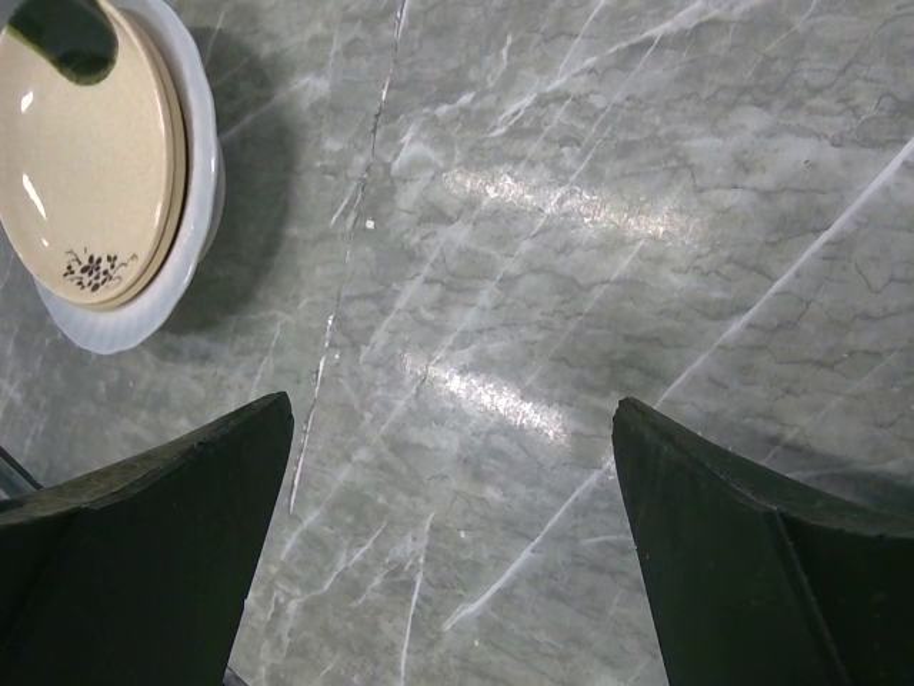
<question>On which side should I place a label so it stays clear of the cream plate at 87,160, right or left?</question>
<answer>Right.</answer>
<question>As a diptych made by cutting this image in two, which panel omits the part of the white fluted round plate at 119,329, right or left?</question>
<answer>Right.</answer>
<question>Is it true that the part of the white fluted round plate at 119,329 is anywhere but the right half of the image?</question>
<answer>Yes.</answer>
